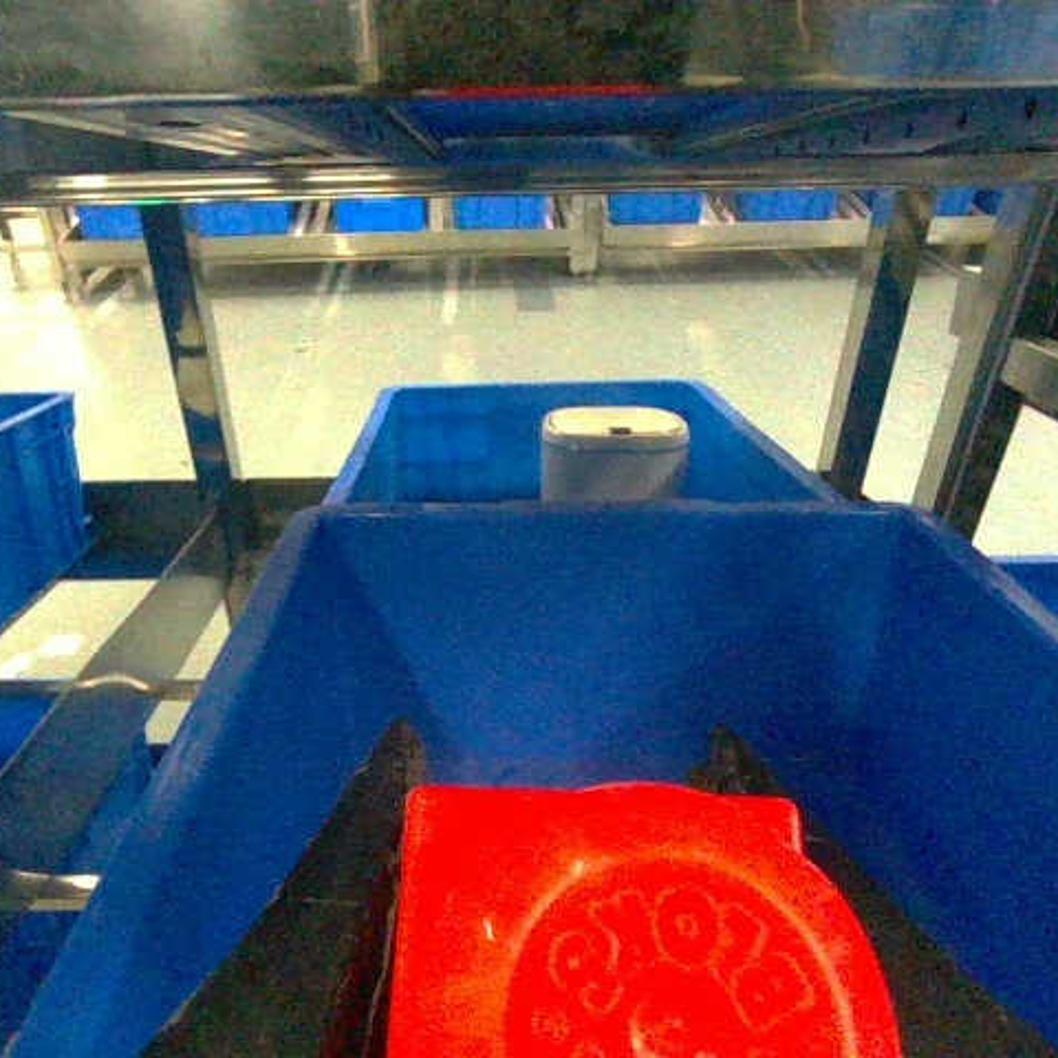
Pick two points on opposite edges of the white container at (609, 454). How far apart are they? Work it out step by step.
Physical size: about 13.3 cm
Endpoints: (541, 454), (688, 454)
Size in the image = 688 - 541 = 147 px
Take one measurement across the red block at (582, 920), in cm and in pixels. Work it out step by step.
Physical size: about 3.3 cm
Endpoints: (395, 920), (858, 920)
Size in the image = 858 - 395 = 463 px
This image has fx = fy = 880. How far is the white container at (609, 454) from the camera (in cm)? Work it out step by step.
Depth = focal length * physical size / size in the image = 880 * 13.3 / 147 = 79.6 cm
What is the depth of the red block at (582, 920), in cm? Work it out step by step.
Depth = focal length * physical size / size in the image = 880 * 3.3 / 463 = 6.3 cm
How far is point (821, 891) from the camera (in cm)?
6.4
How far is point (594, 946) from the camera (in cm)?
6.1
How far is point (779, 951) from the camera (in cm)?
6.1
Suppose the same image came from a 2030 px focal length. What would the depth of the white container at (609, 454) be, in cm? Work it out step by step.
Depth = focal length * physical size / size in the image = 2030 * 13.3 / 147 = 183.7 cm
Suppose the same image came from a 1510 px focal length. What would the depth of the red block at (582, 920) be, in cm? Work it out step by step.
Depth = focal length * physical size / size in the image = 1510 * 3.3 / 463 = 10.8 cm
